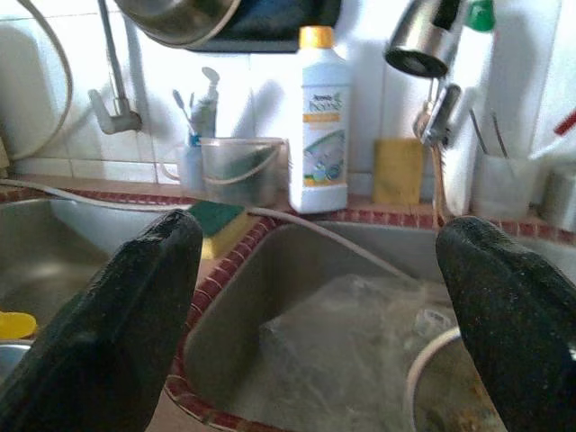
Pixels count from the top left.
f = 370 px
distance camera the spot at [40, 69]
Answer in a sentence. The depth is 633 millimeters.
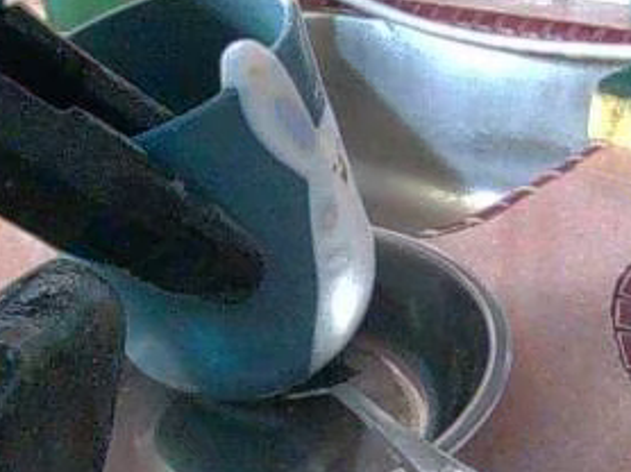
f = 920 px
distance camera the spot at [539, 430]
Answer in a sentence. The depth is 244 millimeters.
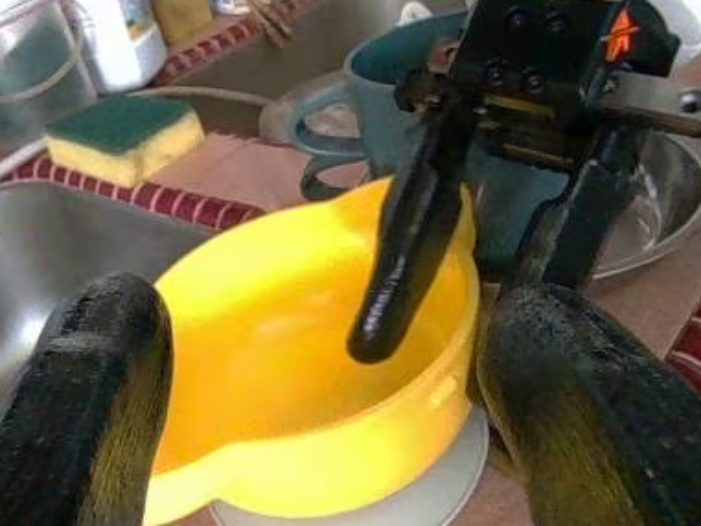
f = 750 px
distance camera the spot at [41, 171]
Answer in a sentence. The depth is 513 millimeters.
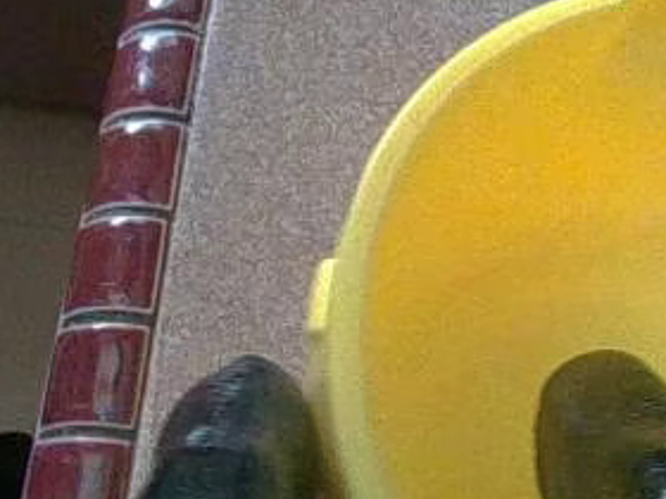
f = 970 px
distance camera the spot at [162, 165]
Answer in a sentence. The depth is 180 millimeters.
